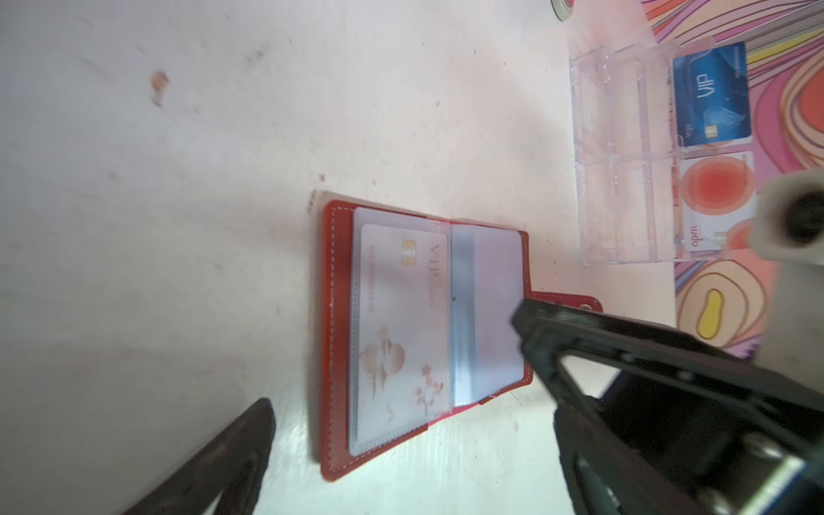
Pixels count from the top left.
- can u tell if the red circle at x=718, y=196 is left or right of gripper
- right
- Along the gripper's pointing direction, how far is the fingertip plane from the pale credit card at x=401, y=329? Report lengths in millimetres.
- around 45 mm
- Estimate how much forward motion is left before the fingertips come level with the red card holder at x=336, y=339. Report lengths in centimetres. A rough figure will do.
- around 3 cm
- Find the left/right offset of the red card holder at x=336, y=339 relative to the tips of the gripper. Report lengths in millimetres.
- left by 31 mm
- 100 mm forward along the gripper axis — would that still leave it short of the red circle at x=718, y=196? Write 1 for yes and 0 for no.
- 1
